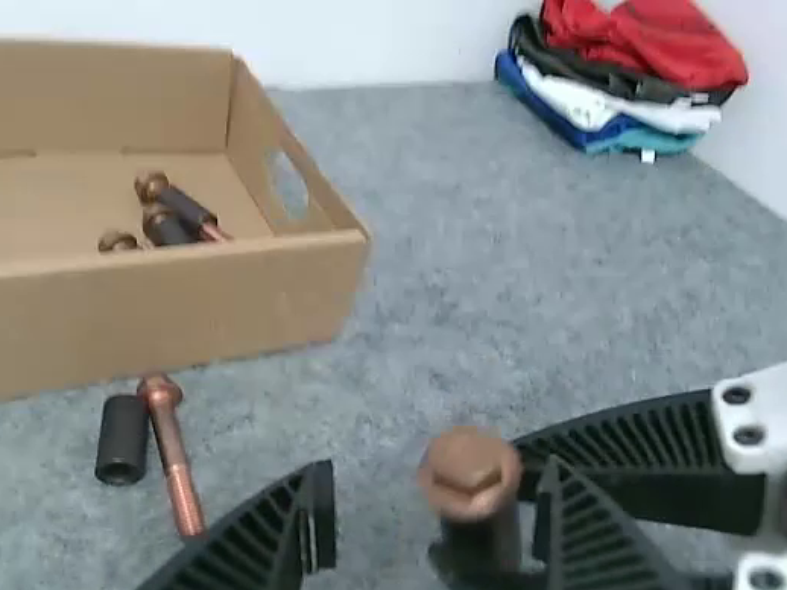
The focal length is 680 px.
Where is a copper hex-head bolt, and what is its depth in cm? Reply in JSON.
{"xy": [468, 475], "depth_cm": 13.3}
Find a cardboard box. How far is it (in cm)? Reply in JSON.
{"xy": [26, 137], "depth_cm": 39.3}
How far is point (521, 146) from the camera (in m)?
0.592
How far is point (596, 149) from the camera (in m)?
0.615
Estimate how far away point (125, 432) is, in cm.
27.3
